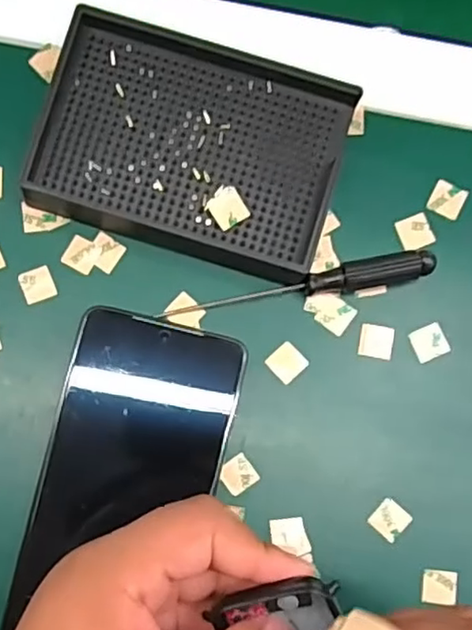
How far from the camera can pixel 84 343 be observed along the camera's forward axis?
28.0cm

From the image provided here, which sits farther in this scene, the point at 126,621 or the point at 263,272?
the point at 263,272

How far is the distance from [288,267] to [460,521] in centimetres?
14.4

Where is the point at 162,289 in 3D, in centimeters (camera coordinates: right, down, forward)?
(-3.6, -1.2, 30.4)

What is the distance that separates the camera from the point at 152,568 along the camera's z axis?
18.9 cm

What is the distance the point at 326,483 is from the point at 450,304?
104mm

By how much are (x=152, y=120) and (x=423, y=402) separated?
184mm

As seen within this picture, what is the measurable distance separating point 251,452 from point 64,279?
12.2cm

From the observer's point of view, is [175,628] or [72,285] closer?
[175,628]

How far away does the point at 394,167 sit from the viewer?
0.333m

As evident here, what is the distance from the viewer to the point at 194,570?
0.646 ft

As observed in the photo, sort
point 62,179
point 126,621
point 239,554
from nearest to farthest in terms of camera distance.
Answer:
point 126,621 → point 239,554 → point 62,179

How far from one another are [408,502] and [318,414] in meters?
0.059

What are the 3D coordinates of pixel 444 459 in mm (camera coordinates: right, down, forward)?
(97, 69, 307)

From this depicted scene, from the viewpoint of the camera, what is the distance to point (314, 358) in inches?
12.12

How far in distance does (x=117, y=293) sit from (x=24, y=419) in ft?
0.247

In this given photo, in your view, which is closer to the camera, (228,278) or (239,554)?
(239,554)

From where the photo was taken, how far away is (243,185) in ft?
1.005

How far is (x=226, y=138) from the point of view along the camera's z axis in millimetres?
310

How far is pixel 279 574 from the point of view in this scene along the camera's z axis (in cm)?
20.8

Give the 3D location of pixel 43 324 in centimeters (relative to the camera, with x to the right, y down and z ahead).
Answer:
(-9.3, 0.5, 29.4)

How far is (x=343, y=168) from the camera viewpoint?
329mm

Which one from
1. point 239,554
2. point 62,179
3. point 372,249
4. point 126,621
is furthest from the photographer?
point 372,249
